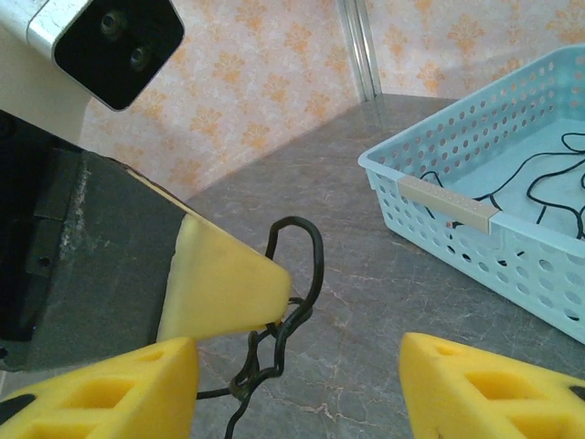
How far away does the spot at pixel 250,203 sit from the point where this was shot?
Answer: 510 millimetres
Which one is deeper in the image, the spot at pixel 64,74 or the spot at pixel 38,171?
Answer: the spot at pixel 64,74
What depth would a depth sensor at the camera report for the spot at pixel 247,222?
Answer: 467 millimetres
I want to know how far the spot at pixel 30,320 is from the camera.
Answer: 89 millimetres
Work out how far the spot at pixel 41,342 is from the camera's viewpoint.
Answer: 89 millimetres
